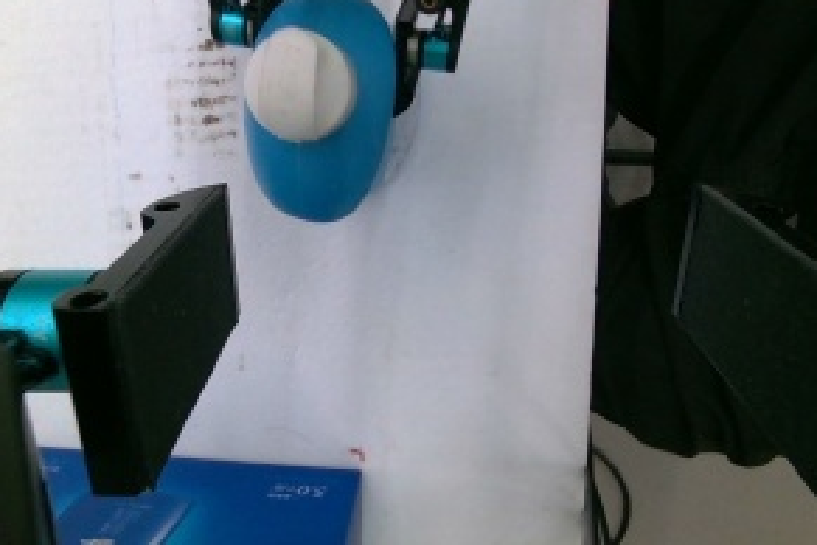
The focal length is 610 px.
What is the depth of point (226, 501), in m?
0.36
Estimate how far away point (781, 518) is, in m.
1.06
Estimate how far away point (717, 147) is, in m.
0.38
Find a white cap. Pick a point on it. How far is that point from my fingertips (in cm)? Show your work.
Where the fingertips would meet: at (456, 248), depth ≈ 11.4 cm
White cap: at (299, 82), depth ≈ 17.9 cm
Ahead = object depth - fingertip depth = 17.9 - 11.4 = 6.5 cm
Right of the fingertips ≈ -4.0 cm
Down from the fingertips ≈ -4.4 cm
Distance = √(ahead² + right² + down²) = √(6.5² + (-4.0)² + (-4.4)²) = 8.8 cm
